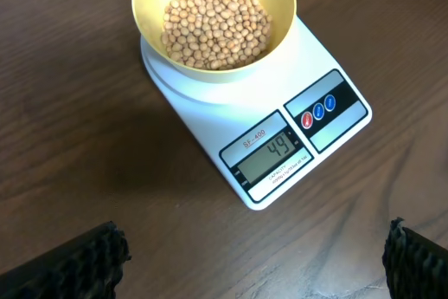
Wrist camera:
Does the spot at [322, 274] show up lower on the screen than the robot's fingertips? yes
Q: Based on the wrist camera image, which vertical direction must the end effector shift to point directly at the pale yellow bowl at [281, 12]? up
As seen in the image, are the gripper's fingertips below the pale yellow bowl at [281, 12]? yes
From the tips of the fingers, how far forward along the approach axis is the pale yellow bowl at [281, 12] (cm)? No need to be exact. 18
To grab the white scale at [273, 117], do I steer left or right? right
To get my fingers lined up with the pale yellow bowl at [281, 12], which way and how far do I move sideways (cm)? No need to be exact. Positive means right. 2
